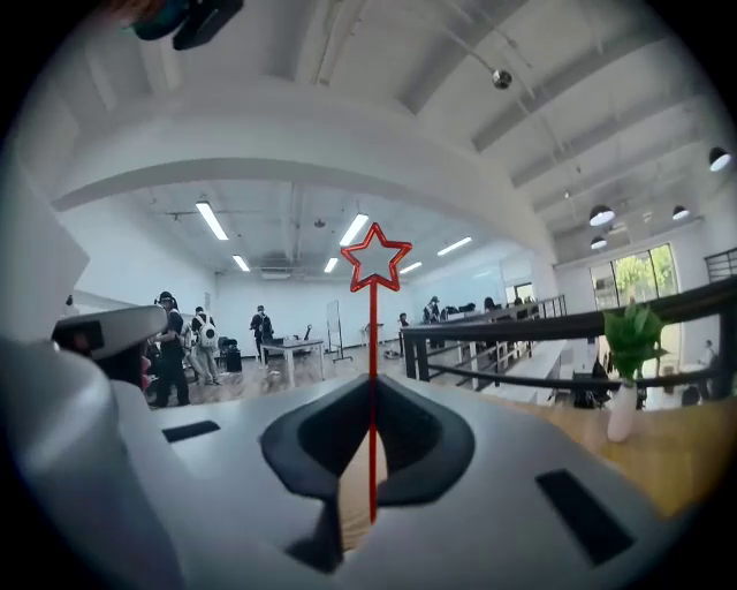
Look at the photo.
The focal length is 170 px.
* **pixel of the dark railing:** (517, 335)
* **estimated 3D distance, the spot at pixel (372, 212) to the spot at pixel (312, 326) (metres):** 4.22
